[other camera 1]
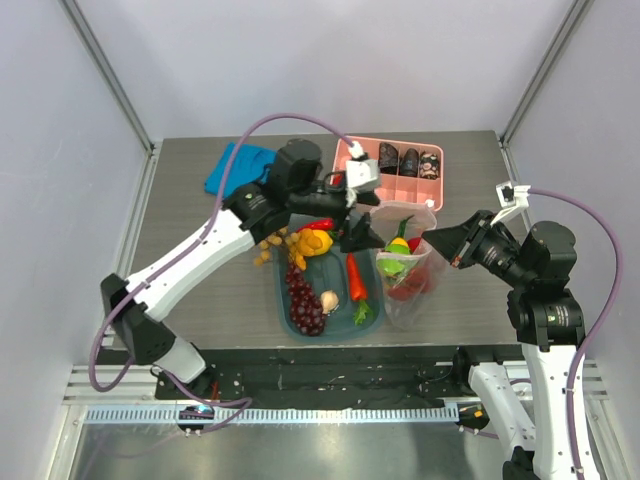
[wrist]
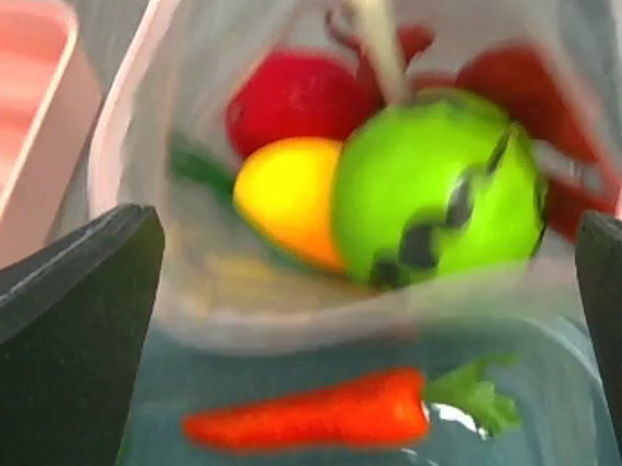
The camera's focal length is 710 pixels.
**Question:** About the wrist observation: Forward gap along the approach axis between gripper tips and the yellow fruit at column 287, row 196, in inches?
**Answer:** 3.7

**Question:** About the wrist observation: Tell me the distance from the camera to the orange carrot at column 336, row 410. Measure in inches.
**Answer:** 15.8

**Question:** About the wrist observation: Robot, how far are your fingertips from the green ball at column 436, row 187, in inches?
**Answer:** 3.4

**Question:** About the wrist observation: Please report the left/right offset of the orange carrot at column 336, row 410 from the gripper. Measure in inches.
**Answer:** left by 0.9

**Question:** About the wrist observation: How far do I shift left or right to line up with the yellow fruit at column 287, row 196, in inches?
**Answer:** left by 1.4

